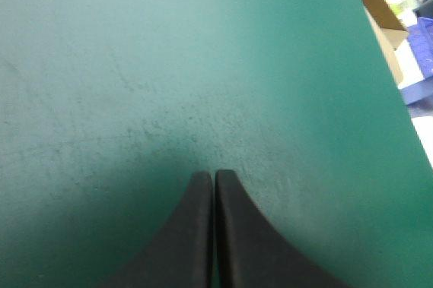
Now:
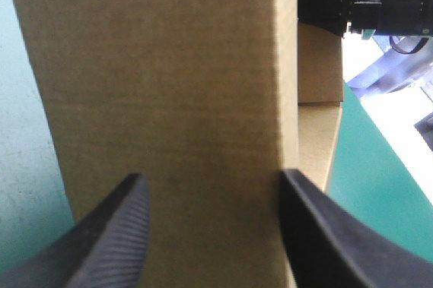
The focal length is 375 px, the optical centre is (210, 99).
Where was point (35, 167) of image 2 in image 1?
[111, 157]
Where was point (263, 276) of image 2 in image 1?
out of view
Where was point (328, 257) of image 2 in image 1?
on the gripper
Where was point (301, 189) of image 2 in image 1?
on the gripper
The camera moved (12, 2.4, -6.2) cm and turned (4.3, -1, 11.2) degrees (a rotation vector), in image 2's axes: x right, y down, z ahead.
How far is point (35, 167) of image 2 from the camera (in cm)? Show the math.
In image 1: (111, 157)
Lens distortion: small
With the camera's turn undone = (111, 157) rotated by (-4.3, 1, -11.2) degrees = (132, 204)
Disparity in x = 132 − 35 = 97 px
Pixels from centre = 132 − 210 = -78 px
Depth = (focal length × move right − pixels from centre × move ahead) ÷ disparity = (375 × 12 − (-78) × (-6.2)) ÷ 97 = (4500 − 483.6) ÷ 97 = 4016.4 ÷ 97 = 41.4 cm
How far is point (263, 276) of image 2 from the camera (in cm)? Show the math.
In image 1: out of view, so can't triangulate
Depth by eye ≈ 13.2 cm
